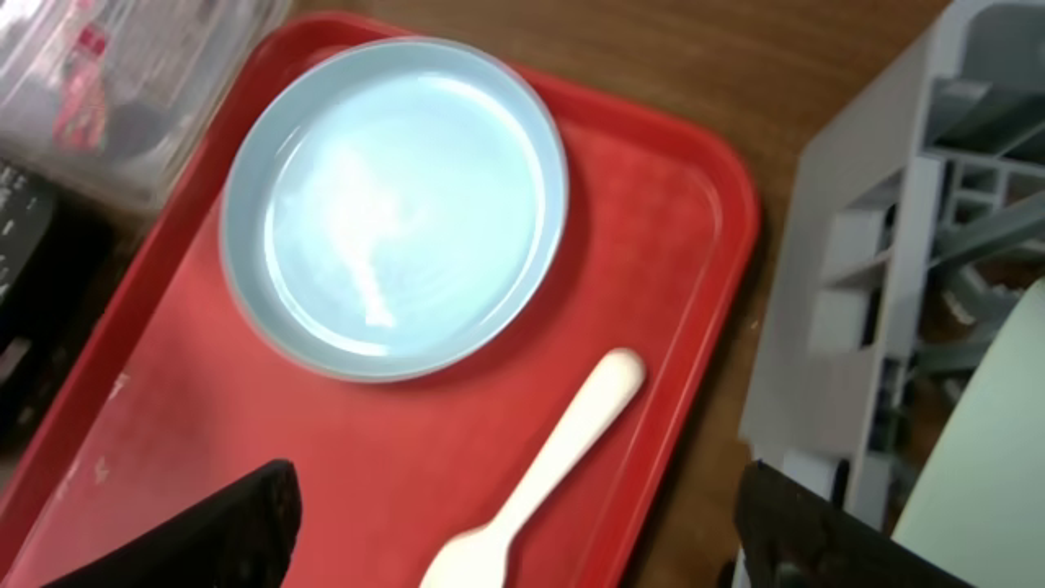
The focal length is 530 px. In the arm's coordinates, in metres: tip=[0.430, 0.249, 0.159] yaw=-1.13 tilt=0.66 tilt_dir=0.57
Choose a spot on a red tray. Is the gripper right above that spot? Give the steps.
Red tray: pixel (180, 427)
Where the gripper would land: (552, 441)
Gap right in the picture ~ -0.201 m
Gap up in the picture ~ 0.004 m
Picture right, in the arm's axes = (cos(yaw), sin(yaw)) = (cos(-1.13), sin(-1.13)) = (0.427, -0.904)
Picture up, in the arm's axes = (-sin(yaw), cos(yaw)) = (0.904, 0.427)
Move = gap right * picture right + gap up * picture up = -0.201 * (0.427, -0.904) + 0.004 * (0.904, 0.427) = (-0.082, 0.183) m
Target = tip + move = (0.430, 0.249) + (-0.082, 0.183) = (0.348, 0.432) m
Distance to move = sqrt((-0.082)**2 + 0.183**2) = 0.201 m
Lined up (within 0.02 m)? 0.201 >= 0.02, so no
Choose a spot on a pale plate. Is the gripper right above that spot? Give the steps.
Pale plate: pixel (392, 206)
Where the gripper would land: (552, 441)
Gap right in the picture ~ -0.087 m
Gap up in the picture ~ 0.123 m
Picture right, in the arm's axes = (cos(yaw), sin(yaw)) = (cos(-1.13), sin(-1.13)) = (0.427, -0.904)
Picture up, in the arm's axes = (-sin(yaw), cos(yaw)) = (0.904, 0.427)
Move = gap right * picture right + gap up * picture up = -0.087 * (0.427, -0.904) + 0.123 * (0.904, 0.427) = (0.074, 0.131) m
Target = tip + move = (0.430, 0.249) + (0.074, 0.131) = (0.504, 0.380) m
Distance to move = sqrt(0.074**2 + 0.131**2) = 0.150 m
Lined up (within 0.02 m)? 0.150 >= 0.02, so no
